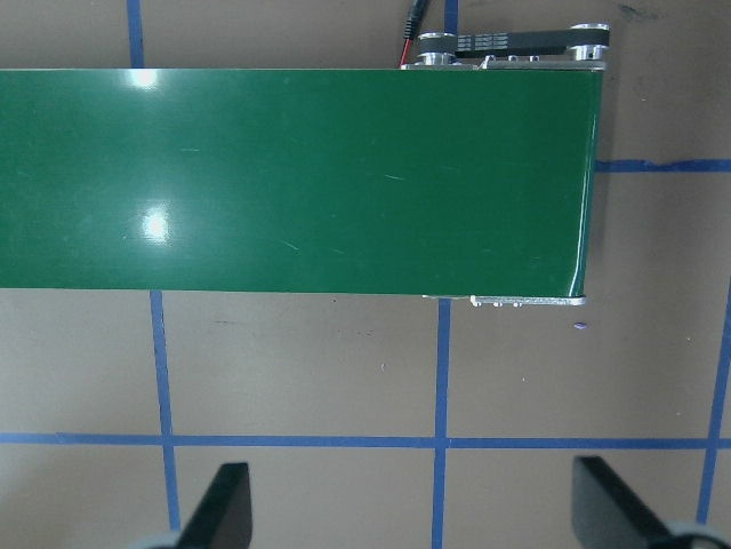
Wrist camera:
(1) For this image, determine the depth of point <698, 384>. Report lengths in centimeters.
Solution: 45.9
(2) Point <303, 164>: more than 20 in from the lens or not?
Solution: no
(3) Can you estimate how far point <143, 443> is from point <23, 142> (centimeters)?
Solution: 27.5
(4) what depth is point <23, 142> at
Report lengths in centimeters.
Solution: 36.0
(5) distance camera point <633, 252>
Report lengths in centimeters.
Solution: 43.5
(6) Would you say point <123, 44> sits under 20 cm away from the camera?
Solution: no
